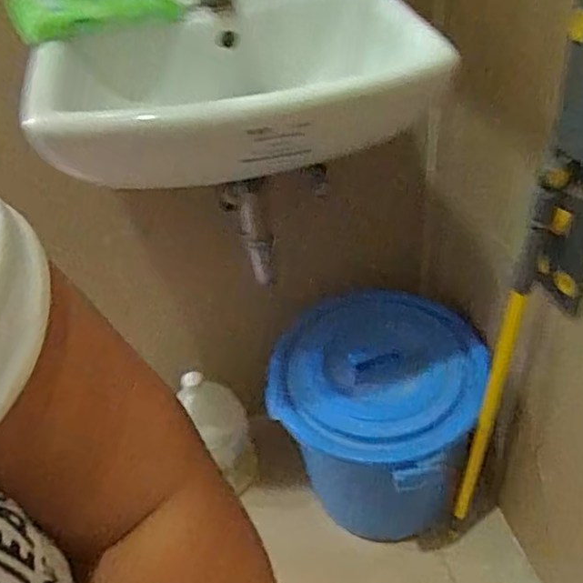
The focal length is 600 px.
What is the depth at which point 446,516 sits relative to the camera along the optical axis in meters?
1.106

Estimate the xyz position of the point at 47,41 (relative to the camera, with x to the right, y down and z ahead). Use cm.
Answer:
(-25.4, -26.1, 62.2)

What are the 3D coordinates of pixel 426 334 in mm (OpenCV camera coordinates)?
(225, 71, 996)

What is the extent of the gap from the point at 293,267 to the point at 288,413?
0.858 feet

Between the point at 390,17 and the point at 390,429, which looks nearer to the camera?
the point at 390,17

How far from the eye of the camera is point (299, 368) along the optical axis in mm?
1000

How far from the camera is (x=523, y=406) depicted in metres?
1.006

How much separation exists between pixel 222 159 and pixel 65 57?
0.233 m

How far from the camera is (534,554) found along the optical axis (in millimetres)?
1026

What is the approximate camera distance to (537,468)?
101.1cm

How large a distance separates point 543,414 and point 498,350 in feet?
0.407

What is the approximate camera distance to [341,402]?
95.2 centimetres

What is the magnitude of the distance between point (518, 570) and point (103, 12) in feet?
3.450

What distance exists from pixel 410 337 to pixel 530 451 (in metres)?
0.283

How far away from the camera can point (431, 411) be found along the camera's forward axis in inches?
36.61

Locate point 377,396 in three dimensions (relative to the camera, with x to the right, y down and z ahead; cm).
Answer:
(13.8, 16.6, 95.5)

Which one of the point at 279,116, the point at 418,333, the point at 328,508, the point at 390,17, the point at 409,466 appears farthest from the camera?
the point at 328,508

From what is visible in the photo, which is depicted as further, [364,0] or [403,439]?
[403,439]

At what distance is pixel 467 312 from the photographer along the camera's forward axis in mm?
1008

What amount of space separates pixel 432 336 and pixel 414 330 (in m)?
0.032

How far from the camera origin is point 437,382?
952mm

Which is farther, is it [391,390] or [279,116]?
[391,390]

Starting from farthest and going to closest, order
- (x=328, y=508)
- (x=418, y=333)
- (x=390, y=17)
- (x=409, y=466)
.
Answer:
(x=328, y=508) > (x=418, y=333) > (x=409, y=466) > (x=390, y=17)
